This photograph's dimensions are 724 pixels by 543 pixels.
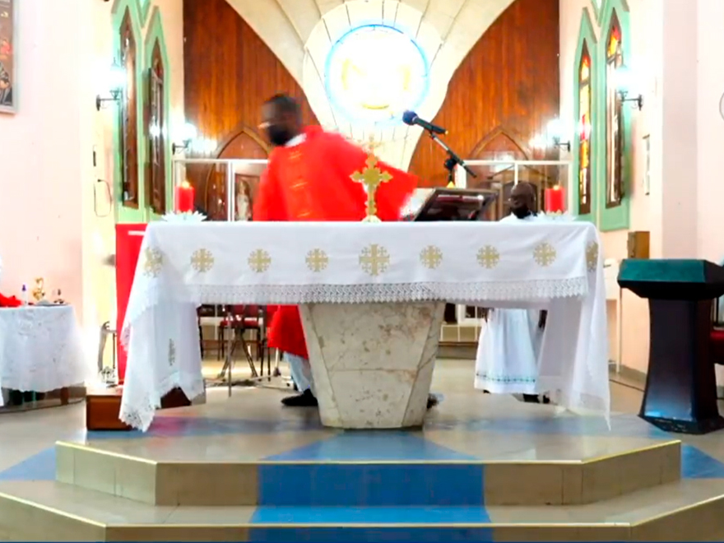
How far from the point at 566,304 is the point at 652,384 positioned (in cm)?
170

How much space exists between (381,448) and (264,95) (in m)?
9.58

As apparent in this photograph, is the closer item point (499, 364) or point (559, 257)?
point (559, 257)

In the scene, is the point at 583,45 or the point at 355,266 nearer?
the point at 355,266

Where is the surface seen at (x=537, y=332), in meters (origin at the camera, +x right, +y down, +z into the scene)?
(1.26, 0.44, 6.17)

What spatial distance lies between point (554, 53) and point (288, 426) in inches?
380

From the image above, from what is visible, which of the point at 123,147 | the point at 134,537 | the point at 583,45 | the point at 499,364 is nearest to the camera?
the point at 134,537

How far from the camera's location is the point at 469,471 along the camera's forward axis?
138 inches

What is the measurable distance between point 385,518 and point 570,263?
1447mm

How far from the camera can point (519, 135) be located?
40.9 feet

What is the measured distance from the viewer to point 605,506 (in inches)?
138

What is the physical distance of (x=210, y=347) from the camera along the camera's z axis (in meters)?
11.5

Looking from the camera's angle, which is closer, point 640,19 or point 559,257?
point 559,257

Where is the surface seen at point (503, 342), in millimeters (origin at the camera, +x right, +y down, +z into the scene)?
(1006, 505, 6099)

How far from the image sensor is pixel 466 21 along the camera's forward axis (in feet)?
40.7

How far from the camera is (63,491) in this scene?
3696mm

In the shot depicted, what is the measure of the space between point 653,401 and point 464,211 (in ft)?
7.24

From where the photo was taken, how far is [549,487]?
3494mm

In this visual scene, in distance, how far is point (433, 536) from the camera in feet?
10.6

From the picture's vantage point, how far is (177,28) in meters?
12.2

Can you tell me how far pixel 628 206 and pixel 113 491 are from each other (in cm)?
665

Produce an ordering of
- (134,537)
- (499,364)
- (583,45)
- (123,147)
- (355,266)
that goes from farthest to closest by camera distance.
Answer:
(583,45), (123,147), (499,364), (355,266), (134,537)

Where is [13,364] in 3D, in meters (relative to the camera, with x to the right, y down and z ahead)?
(-2.77, 0.74, 6.73)
